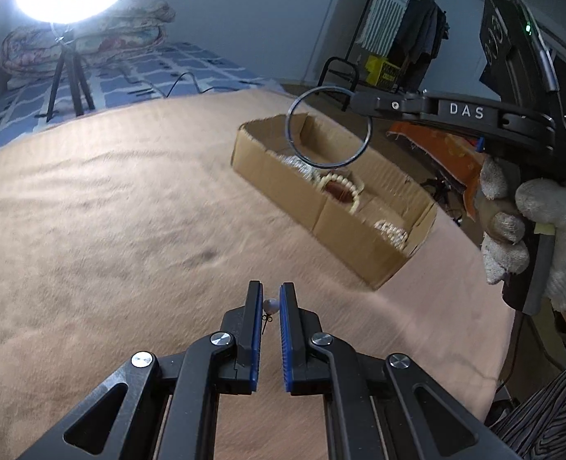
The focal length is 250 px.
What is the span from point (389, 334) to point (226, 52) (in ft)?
6.039

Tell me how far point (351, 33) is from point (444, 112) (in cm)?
256.0

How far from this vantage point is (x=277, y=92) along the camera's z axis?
64.4cm

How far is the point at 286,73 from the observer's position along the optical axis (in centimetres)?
185.5

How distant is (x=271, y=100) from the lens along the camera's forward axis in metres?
0.566

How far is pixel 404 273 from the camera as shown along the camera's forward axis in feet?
0.989

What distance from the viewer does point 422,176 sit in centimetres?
140.2

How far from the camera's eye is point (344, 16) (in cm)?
162.4

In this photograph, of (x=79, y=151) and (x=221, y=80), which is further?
(x=221, y=80)

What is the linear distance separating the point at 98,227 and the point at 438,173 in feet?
4.895

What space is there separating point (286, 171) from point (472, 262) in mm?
392

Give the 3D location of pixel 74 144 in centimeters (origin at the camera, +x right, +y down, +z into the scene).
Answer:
(-32.9, -13.6, 28.4)

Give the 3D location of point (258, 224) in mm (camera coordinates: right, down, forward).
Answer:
(-28, -7, 285)

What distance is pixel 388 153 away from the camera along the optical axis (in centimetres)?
146.1

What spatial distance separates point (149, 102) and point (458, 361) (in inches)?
26.62

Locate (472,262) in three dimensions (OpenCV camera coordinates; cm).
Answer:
(35.5, 6.2, 37.6)

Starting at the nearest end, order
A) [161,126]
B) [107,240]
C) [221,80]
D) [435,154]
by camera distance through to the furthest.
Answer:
[107,240]
[161,126]
[221,80]
[435,154]

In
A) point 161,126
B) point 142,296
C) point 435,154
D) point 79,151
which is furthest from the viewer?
point 435,154

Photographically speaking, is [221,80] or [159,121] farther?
[221,80]

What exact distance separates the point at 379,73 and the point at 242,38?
3.939 ft

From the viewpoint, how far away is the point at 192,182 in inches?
11.85

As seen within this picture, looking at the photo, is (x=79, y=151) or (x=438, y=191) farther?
(x=438, y=191)

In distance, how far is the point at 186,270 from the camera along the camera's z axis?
0.221m
